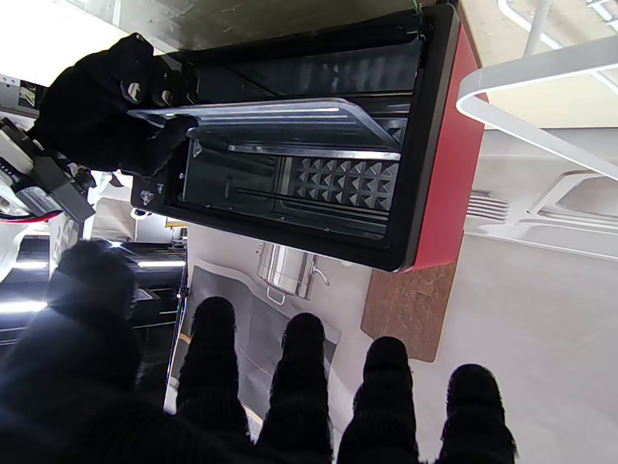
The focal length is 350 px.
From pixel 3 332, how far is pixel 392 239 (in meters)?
4.404

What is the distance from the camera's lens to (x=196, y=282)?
1044 millimetres

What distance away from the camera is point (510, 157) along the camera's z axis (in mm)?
511

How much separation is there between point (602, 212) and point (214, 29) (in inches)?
20.19

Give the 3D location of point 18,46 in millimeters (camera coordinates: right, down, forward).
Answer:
(-433, -277, 519)

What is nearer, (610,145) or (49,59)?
(610,145)

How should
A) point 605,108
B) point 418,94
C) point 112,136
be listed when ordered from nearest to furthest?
point 418,94 < point 112,136 < point 605,108

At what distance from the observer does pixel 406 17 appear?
0.776 feet

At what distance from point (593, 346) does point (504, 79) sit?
0.472 meters

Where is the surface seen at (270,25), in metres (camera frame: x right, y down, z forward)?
(-0.035, -0.184, 0.316)

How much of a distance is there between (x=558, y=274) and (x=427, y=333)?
206 millimetres

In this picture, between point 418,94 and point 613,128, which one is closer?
point 418,94

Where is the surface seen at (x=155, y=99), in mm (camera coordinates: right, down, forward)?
(-144, -124, 330)

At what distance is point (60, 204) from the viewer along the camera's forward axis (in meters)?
0.262

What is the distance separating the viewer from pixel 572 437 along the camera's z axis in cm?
45.0

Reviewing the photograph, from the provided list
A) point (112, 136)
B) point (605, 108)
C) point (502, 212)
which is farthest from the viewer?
point (502, 212)

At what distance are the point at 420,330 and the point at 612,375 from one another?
245mm

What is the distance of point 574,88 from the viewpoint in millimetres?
355

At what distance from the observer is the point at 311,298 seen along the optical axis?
735 millimetres

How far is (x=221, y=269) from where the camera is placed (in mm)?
961

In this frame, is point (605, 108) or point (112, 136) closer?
point (112, 136)

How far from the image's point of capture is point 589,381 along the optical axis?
445 millimetres

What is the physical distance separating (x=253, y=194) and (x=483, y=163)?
0.351 metres
